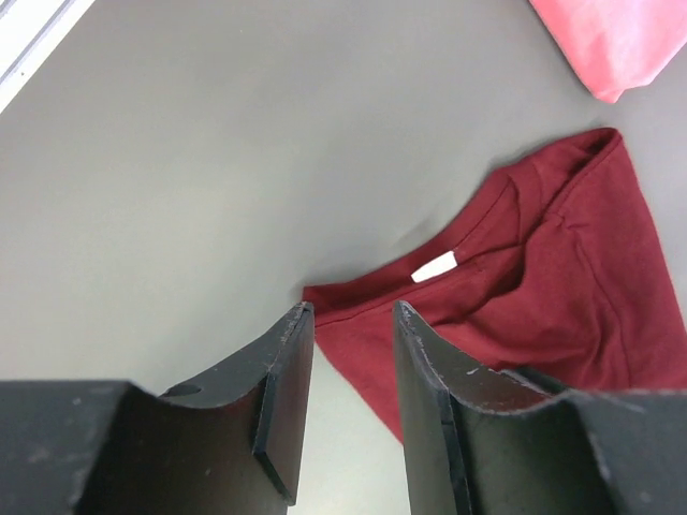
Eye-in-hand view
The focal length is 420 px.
(1) Suppose a camera move to centre the salmon shirt at (623, 44) is too large. Which side of centre will the salmon shirt at (623, 44) end up on, right or left?
Solution: left
(2) If the photo were flipped horizontally, which side would the salmon shirt at (623, 44) be on, left or right?
Solution: left
